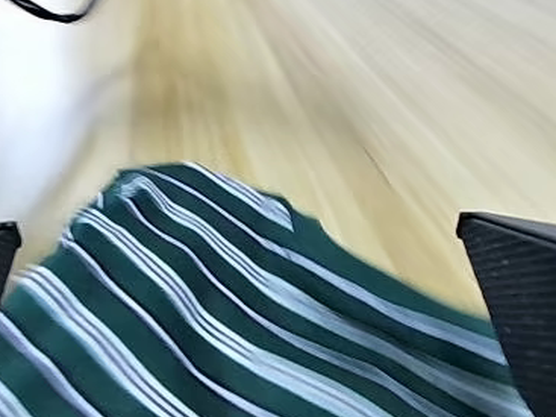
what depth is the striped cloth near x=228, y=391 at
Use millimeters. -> Maybe 170 mm.
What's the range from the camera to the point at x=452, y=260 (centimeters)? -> About 23.5 cm.
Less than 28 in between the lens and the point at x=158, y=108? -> yes
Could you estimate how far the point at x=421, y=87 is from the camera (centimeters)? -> Approximately 38.6 cm.
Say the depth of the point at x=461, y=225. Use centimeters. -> 10.4 cm, roughly.
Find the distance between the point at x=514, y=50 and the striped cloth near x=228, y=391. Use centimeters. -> roughly 44.7 cm
